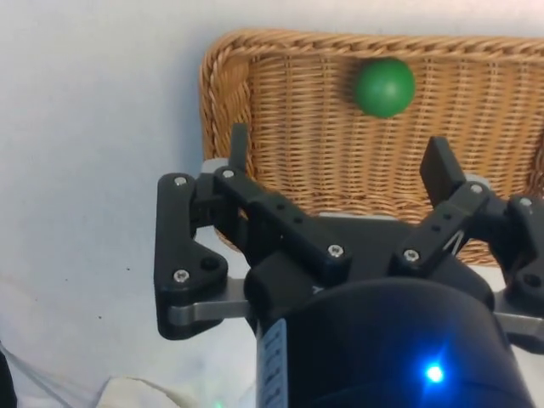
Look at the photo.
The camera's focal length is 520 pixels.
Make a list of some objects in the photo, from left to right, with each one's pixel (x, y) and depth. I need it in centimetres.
wicker basket: [309, 144]; 42.8 cm
green ball: [385, 87]; 35.9 cm

